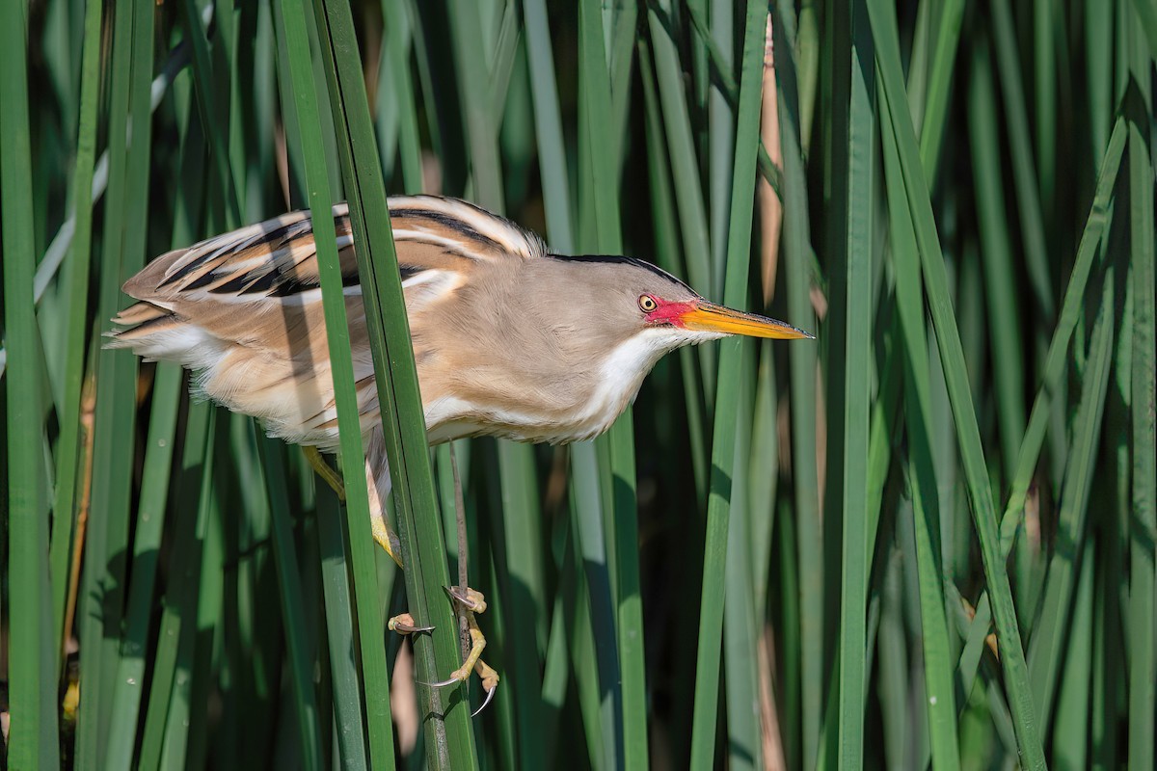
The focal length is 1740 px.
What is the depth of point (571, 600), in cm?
71.7
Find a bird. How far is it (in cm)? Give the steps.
Position in the image: (462, 334)
Opposite edges: (115, 323), (809, 334)
Apparent size = sqrt((809 - 115)^2 + (334 - 323)^2) = 694 px
Physical size ≈ 28.0 cm
Depth = focal length * physical size / apparent size = 1740 * 28.0 / 694 = 70.2 cm
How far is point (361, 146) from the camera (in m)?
0.505
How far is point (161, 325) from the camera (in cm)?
69.0
